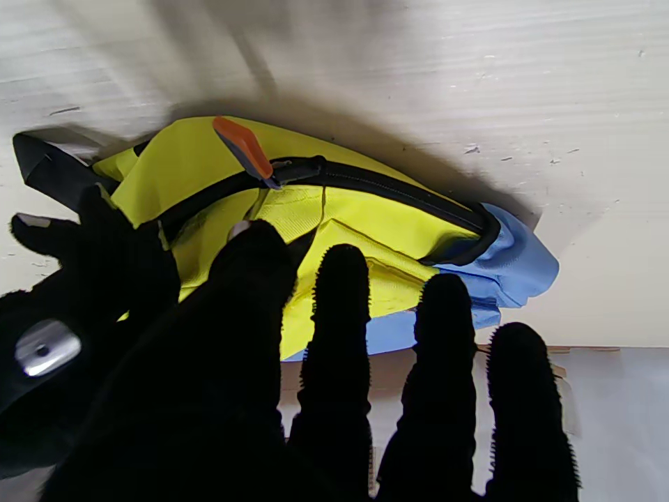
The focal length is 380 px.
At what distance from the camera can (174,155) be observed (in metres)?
0.202

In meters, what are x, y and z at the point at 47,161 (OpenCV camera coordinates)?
(-0.178, -0.056, 0.238)

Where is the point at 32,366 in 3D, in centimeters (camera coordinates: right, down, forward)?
(-9.1, 3.5, 11.4)

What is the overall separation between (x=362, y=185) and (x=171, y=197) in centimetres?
10.2

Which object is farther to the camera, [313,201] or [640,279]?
[640,279]

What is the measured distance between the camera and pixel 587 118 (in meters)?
0.195

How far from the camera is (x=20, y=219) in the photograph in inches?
6.48

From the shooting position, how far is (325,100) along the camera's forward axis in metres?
0.200

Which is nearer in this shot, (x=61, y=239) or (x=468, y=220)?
(x=61, y=239)

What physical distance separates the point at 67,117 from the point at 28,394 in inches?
6.51

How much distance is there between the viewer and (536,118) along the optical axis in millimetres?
198

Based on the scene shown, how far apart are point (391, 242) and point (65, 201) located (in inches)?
8.60

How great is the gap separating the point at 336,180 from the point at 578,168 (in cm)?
15.5

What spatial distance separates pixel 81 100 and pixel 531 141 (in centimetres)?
25.3

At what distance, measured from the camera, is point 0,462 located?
0.447ft

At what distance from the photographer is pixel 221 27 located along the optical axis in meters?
0.168

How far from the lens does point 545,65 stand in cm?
17.1

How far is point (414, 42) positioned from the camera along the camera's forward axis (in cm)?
16.6

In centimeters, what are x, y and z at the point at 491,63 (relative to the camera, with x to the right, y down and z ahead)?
(7.1, -8.5, 17.2)

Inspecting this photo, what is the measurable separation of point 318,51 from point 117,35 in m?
0.092

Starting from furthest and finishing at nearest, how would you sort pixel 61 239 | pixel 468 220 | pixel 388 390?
pixel 388 390 → pixel 468 220 → pixel 61 239

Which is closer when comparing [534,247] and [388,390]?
[534,247]

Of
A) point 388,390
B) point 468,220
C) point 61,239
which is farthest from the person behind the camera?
point 388,390
